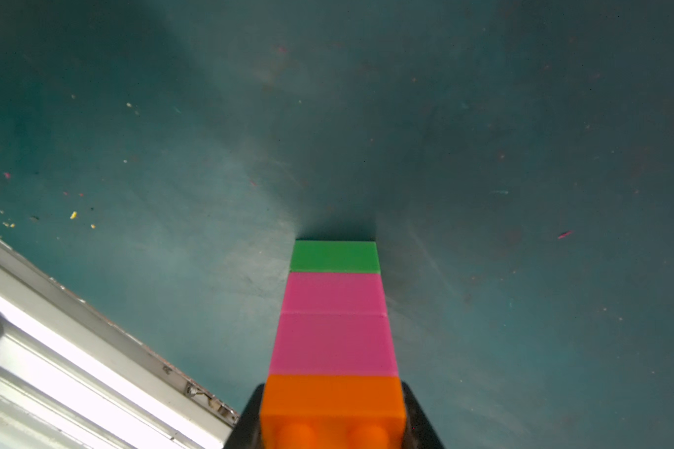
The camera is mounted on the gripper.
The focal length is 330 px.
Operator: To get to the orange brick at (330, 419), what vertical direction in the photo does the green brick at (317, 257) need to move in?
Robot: down
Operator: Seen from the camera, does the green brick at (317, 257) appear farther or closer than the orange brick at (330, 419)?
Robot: farther
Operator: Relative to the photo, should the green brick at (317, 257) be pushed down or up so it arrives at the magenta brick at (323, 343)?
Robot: down
